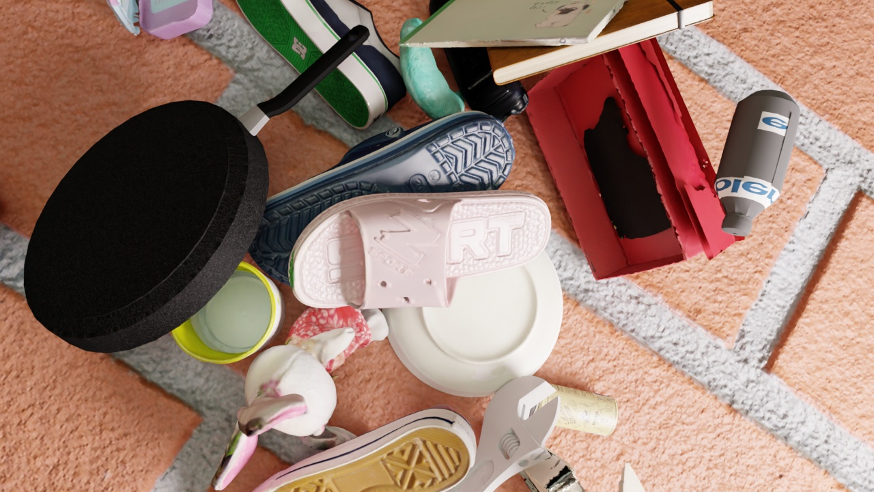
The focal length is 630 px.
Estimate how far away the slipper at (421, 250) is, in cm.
52.7
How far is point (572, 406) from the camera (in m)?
0.58
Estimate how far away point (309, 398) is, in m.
0.49
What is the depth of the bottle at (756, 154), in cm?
47.7
